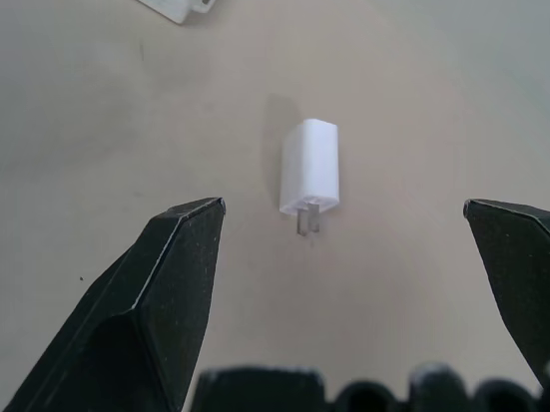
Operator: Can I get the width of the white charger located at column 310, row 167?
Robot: 34 millimeters
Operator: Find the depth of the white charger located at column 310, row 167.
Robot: 213 millimeters
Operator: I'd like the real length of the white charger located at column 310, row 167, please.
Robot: 63 millimeters
